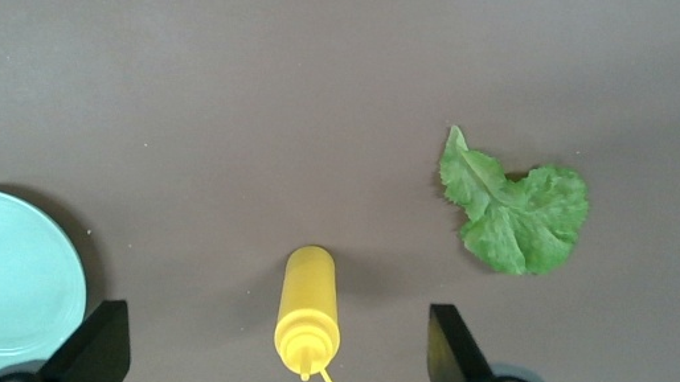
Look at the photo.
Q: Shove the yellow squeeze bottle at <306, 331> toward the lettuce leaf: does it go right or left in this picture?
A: right
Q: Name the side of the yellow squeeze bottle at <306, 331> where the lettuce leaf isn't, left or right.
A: left
